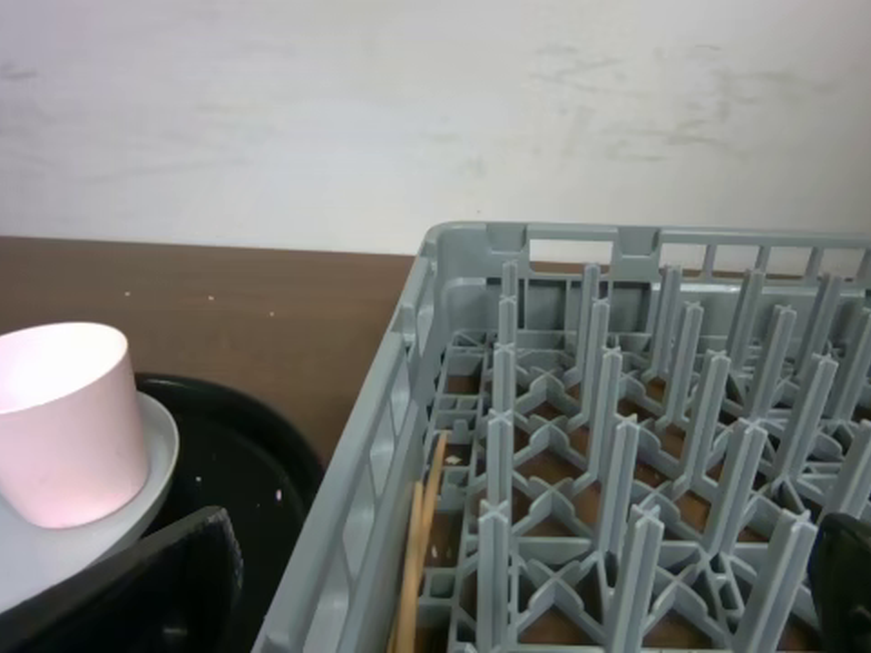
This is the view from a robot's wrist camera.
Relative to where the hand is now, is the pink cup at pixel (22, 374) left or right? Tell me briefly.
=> Should be left.
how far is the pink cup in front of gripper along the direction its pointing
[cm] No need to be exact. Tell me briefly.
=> 19 cm in the pointing direction.
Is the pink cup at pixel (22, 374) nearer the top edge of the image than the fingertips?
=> Yes.
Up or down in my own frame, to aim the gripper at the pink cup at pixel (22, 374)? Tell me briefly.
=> Go down.
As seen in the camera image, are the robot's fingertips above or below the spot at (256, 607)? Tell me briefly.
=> In the camera image, the robot's fingertips are above the spot at (256, 607).
